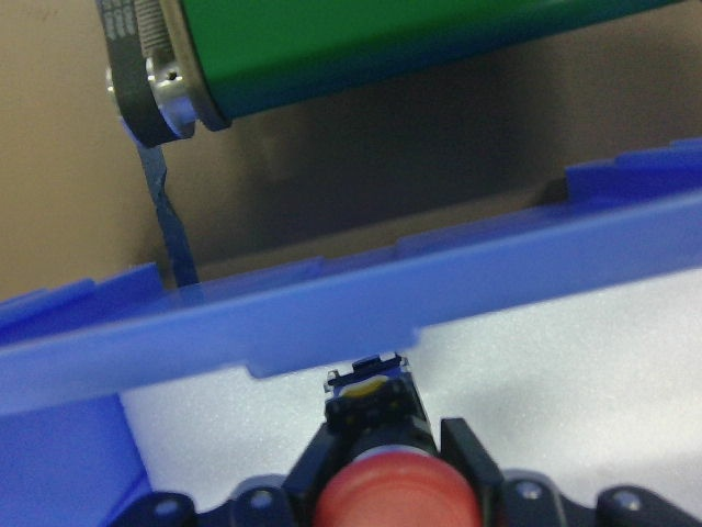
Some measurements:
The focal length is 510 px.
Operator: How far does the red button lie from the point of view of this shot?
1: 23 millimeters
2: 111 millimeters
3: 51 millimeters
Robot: 2: 111 millimeters
